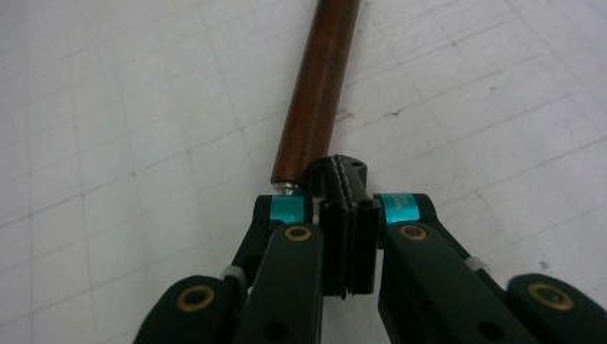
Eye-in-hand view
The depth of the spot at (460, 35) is 127 millimetres.
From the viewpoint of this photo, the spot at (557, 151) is 106 millimetres away.
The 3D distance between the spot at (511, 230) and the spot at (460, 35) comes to 80 millimetres.
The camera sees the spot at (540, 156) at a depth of 106 millimetres.
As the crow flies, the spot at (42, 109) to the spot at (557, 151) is 218 millimetres.
